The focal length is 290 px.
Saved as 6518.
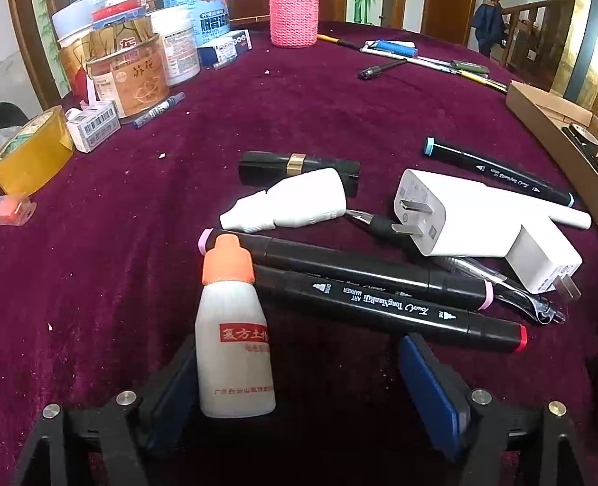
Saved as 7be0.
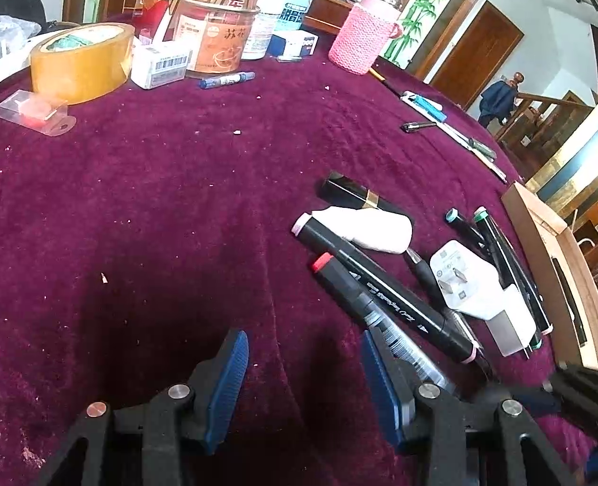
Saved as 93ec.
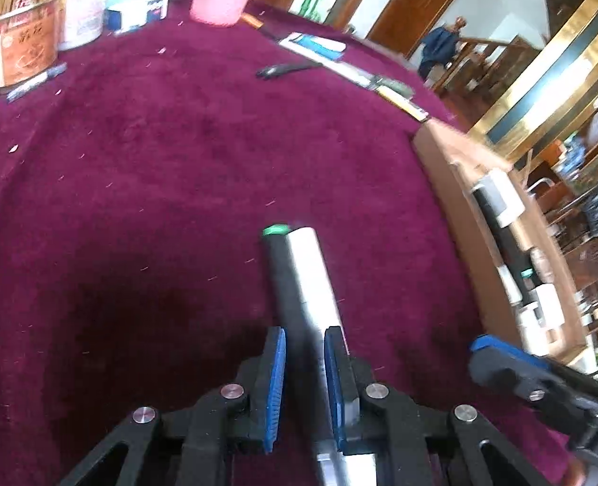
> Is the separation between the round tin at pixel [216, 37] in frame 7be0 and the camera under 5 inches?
No.
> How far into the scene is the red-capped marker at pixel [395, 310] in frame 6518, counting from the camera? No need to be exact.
4 inches.
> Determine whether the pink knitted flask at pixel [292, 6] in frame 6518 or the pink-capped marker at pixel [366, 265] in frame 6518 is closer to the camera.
Going with the pink-capped marker.
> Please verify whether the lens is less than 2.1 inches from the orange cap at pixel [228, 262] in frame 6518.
No.
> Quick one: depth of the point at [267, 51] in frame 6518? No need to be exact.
It's 15 inches away.
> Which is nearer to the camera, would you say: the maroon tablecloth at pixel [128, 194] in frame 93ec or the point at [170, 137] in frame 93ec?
The maroon tablecloth at pixel [128, 194] in frame 93ec.
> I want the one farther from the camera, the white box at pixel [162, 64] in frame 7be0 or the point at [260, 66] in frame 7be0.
The point at [260, 66] in frame 7be0 is farther.
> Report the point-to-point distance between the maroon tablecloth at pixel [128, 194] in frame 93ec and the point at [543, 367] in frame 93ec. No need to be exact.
Around 10 inches.
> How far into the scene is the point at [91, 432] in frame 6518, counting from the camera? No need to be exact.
Close to 2 inches.
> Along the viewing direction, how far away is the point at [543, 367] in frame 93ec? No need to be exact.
That's 4 inches.
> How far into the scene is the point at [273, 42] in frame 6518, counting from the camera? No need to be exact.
That's 16 inches.
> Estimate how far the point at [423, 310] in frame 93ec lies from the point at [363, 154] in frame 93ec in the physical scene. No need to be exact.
Around 6 inches.
